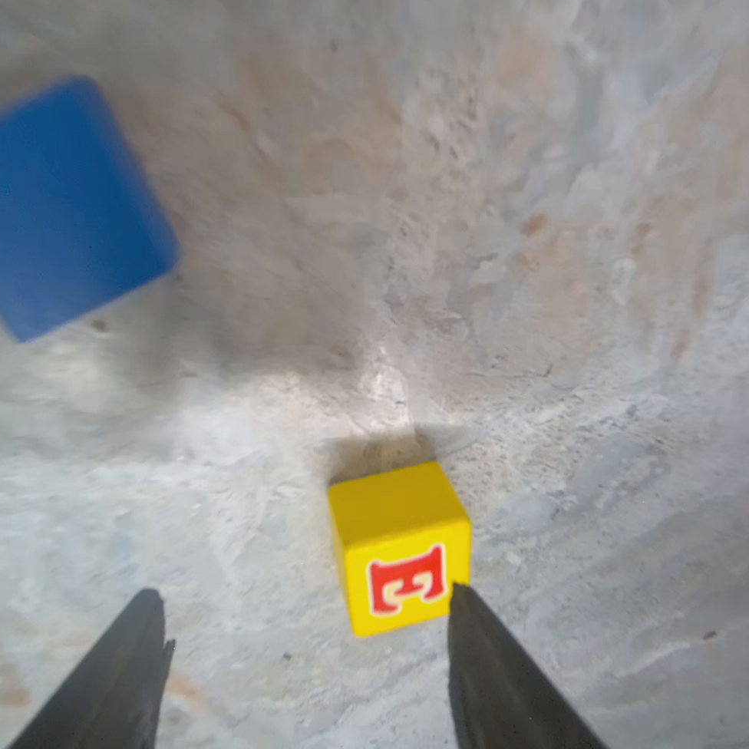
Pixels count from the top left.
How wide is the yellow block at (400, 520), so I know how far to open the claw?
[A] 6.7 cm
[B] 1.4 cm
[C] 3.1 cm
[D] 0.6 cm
C

